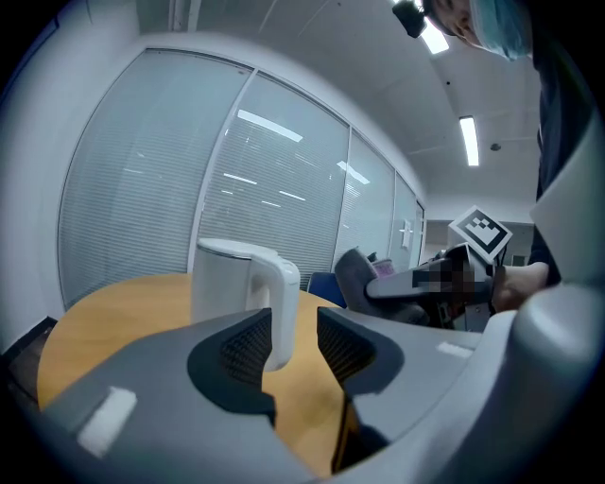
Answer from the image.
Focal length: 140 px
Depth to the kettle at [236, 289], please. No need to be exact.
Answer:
169 millimetres
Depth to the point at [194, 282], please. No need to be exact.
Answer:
175 millimetres
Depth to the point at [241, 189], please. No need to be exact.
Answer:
857 millimetres
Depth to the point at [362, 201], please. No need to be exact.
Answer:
1461 millimetres
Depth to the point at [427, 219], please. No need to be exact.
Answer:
2889 millimetres
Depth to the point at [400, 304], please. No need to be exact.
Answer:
135 millimetres
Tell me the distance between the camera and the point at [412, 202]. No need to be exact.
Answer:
2332 millimetres
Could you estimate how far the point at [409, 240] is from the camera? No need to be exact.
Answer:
2320 millimetres
